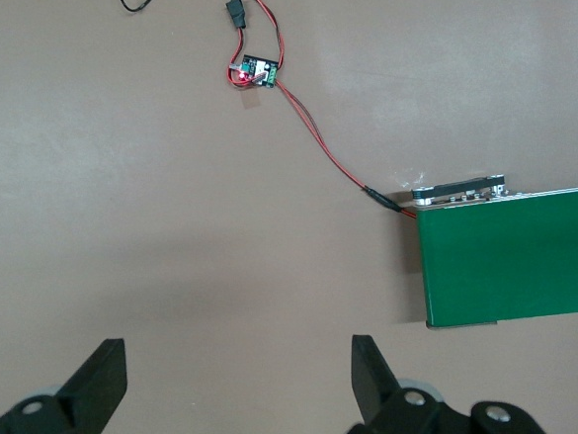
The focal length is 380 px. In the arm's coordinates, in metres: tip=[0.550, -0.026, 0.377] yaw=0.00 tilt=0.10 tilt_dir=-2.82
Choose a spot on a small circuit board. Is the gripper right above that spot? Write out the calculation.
Small circuit board: at (254, 67)
Where the gripper would land: (282, 212)
Gap right in the image ≈ -0.035 m
Gap up in the image ≈ 0.200 m
Image right, in the arm's axes = (cos(yaw), sin(yaw)) = (cos(0.00), sin(0.00)) = (1.000, 0.000)
Image up, in the arm's axes = (-sin(yaw), cos(yaw)) = (0.000, 1.000)
Move = gap right × image right + gap up × image up = -0.035 × (1.000, 0.000) + 0.200 × (0.000, 1.000) = (-0.035, 0.200) m
Goal = tip + move = (0.550, -0.026) + (-0.035, 0.200) = (0.515, 0.174) m
Length of the move = √((-0.035)² + 0.200²) = 0.203 m
Lined up (within 0.02 m)? 0.203 ≥ 0.02, so no
